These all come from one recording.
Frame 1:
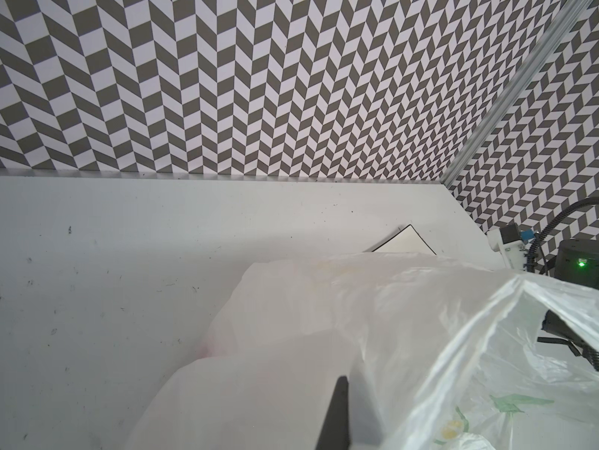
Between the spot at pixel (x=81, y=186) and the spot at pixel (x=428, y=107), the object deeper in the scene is the spot at pixel (x=428, y=107).
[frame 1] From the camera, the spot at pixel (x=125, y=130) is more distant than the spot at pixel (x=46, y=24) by 0.092 meters.
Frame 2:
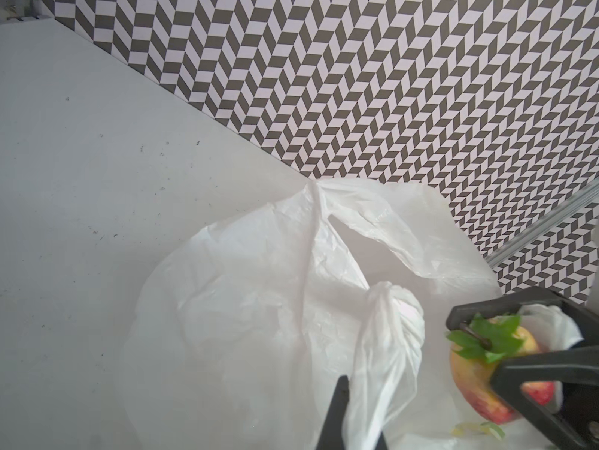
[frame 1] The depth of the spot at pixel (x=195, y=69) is 0.415 meters.
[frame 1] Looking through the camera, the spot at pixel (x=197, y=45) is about 0.396 meters away.
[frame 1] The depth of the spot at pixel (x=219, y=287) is 0.376 meters.
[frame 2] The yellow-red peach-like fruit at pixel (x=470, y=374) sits 0.128 meters from the camera.
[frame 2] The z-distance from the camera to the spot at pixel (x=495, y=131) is 0.544 meters.
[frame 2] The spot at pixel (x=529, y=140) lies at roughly 0.549 meters from the camera.
